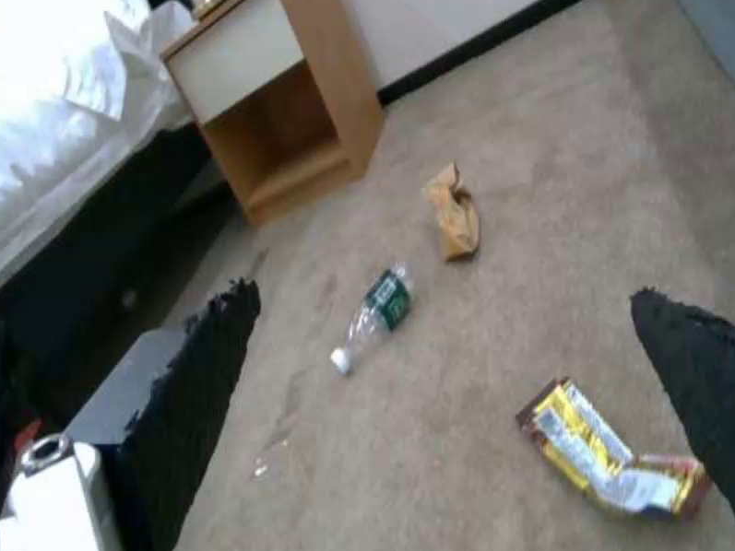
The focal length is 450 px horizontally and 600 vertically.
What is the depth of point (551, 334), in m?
0.594
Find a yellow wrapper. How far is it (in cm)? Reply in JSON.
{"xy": [599, 451], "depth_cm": 45.9}
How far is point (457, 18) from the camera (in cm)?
135.7
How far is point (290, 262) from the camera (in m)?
1.115
